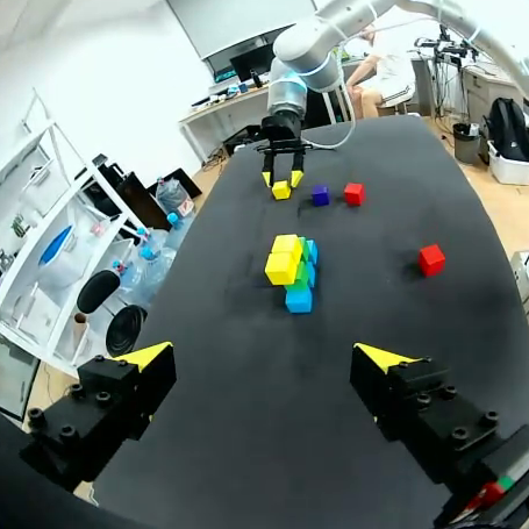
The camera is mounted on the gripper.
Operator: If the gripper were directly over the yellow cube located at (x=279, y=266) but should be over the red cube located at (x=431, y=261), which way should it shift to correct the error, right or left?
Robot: Right
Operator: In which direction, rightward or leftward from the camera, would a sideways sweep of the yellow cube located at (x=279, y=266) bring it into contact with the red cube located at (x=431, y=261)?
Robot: Rightward
